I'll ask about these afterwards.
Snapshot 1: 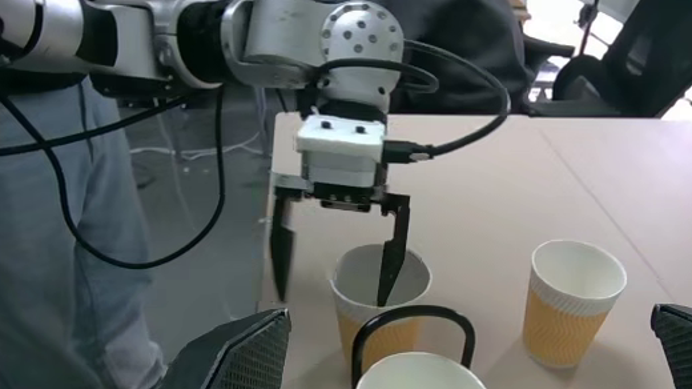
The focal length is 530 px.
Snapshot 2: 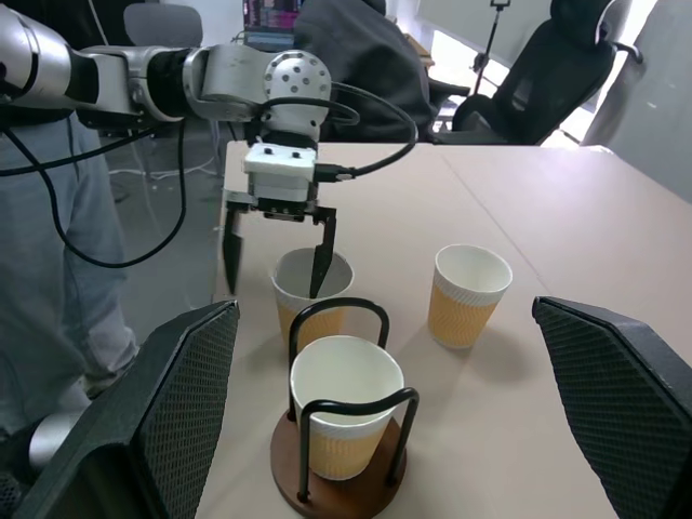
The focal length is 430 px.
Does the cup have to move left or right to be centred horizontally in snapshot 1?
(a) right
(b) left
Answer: (b) left
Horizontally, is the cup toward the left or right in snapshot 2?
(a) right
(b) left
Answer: (a) right
